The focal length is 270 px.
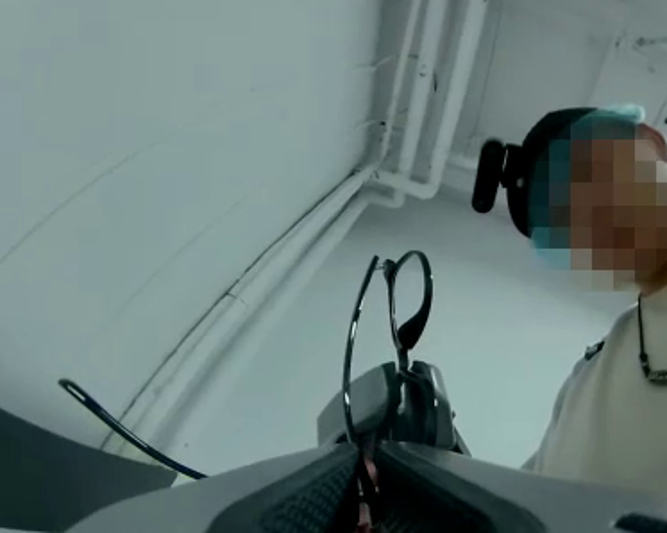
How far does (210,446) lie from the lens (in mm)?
732

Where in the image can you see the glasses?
(392, 313)

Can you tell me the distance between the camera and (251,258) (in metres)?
1.001

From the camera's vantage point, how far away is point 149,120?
1.677ft

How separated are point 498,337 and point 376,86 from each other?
1.514 metres

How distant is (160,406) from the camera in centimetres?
60.9

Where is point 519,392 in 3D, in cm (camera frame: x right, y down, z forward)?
(79.0, 51.7, 89.8)

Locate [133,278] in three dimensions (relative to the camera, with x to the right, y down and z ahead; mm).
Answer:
(-478, 12, 581)

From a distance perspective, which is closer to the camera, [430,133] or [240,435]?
[240,435]

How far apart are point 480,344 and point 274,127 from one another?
1.194m

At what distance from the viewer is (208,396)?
777mm

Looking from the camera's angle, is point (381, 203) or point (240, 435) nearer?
point (240, 435)

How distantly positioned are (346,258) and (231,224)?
0.663 m

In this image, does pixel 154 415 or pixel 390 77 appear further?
pixel 390 77

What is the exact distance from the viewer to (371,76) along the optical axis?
136.8 centimetres

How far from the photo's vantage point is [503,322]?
45.31 inches

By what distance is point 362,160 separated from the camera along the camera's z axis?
1656 millimetres

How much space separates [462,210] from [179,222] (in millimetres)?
1759
